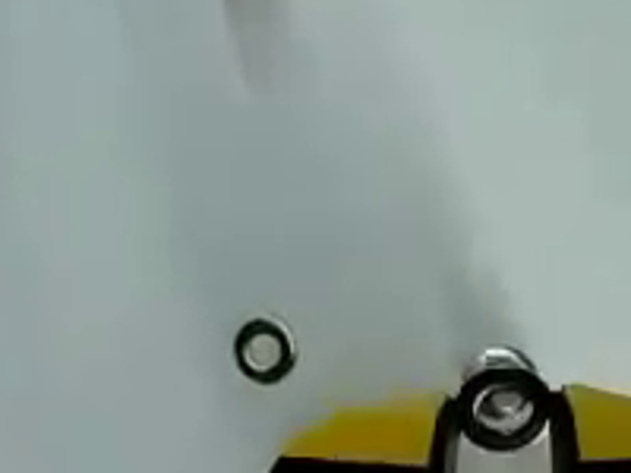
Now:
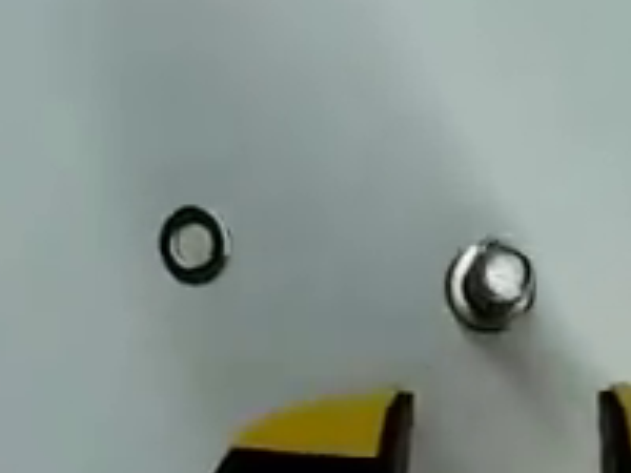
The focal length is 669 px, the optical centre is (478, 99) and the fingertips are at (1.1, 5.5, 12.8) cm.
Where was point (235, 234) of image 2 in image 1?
[298, 345]
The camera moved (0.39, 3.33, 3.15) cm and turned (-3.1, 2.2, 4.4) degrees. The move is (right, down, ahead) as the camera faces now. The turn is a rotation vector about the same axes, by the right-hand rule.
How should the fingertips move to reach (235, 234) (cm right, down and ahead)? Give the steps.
Same point in image 1: (298, 345)
Lens distortion: too large to triangulate
Depth by eye ≈ 15.2 cm
Right of the camera ≈ -5.9 cm
Down from the camera ≈ 3.3 cm
Offset = (right, down, depth) - fingertips = (-5.9, 3.3, 15.2) - (1.1, 5.5, 12.8) = (-7.0, -2.2, 2.4) cm
Between the fingers? no
